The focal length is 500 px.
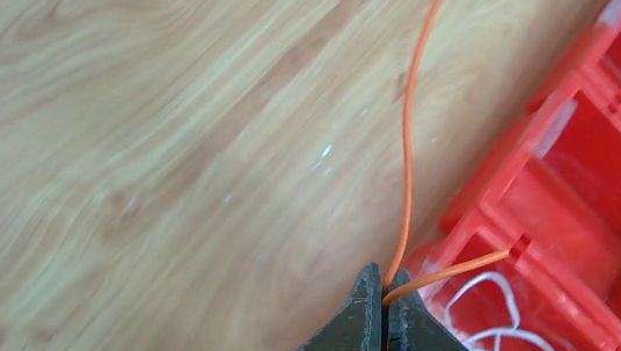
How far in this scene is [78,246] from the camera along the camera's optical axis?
0.944 ft

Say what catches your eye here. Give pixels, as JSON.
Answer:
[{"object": "orange cable", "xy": [407, 134]}]

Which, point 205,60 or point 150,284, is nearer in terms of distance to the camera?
point 150,284

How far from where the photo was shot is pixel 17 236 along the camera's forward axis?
0.930ft

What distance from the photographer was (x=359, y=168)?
332 millimetres

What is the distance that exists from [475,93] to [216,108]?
0.608ft

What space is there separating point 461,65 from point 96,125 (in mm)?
245

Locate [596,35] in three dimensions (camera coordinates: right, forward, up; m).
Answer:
(0.183, 0.306, 0.091)

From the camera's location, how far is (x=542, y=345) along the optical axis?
0.918ft

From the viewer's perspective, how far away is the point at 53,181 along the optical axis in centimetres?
29.4

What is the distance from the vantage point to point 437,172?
34.4 cm

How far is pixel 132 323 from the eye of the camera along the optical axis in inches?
11.16

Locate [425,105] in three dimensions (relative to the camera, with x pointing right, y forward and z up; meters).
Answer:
(0.082, 0.354, 0.049)

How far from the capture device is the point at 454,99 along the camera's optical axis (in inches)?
14.19

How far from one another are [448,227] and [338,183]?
0.253ft

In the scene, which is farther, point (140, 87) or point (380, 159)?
point (380, 159)

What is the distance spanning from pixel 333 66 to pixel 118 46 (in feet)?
0.422

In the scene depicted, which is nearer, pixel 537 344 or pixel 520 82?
pixel 537 344
